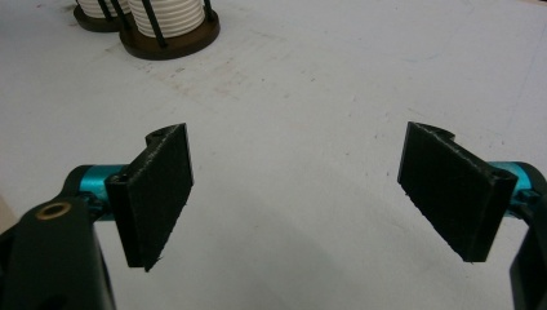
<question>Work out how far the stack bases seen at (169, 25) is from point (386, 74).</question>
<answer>About 21.3 cm</answer>
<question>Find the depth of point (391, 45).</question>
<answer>About 28.1 cm</answer>
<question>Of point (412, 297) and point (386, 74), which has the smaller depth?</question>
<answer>Point (412, 297)</answer>
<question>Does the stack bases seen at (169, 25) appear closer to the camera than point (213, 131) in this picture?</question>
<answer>No</answer>
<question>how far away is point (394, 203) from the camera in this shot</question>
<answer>About 16.8 cm</answer>
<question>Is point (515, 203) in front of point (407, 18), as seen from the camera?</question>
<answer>Yes</answer>
